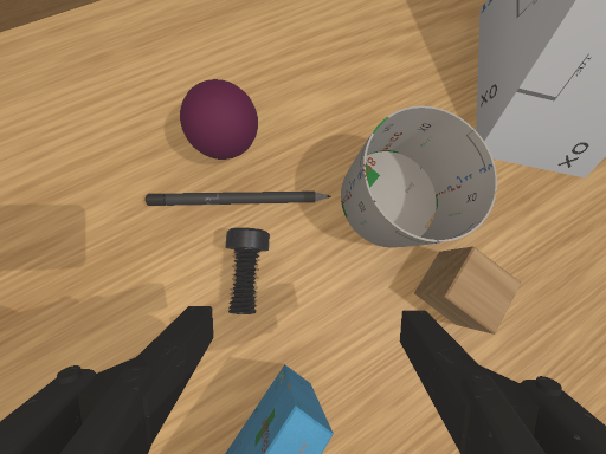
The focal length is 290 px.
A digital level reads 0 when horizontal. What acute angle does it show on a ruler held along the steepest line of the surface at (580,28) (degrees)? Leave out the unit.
52

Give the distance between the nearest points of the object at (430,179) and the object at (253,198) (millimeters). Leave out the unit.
7

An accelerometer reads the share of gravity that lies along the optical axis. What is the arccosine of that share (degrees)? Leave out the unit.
13

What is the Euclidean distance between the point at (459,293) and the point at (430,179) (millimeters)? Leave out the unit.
83

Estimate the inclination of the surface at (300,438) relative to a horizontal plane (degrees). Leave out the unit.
0

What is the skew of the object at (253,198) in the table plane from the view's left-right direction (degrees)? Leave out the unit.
3

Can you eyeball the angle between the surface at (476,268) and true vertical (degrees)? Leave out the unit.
90

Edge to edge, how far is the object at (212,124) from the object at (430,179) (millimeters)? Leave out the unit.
60

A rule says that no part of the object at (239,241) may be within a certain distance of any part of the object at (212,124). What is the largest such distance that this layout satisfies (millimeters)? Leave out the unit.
41

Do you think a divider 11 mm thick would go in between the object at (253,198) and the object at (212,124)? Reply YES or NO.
YES.

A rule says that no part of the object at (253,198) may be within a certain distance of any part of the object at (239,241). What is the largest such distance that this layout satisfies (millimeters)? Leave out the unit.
18

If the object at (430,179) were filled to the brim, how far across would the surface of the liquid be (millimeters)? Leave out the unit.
71

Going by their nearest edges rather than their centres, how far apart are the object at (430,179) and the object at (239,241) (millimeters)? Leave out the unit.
51

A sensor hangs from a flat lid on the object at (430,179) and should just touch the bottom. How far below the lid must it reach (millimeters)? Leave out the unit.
49

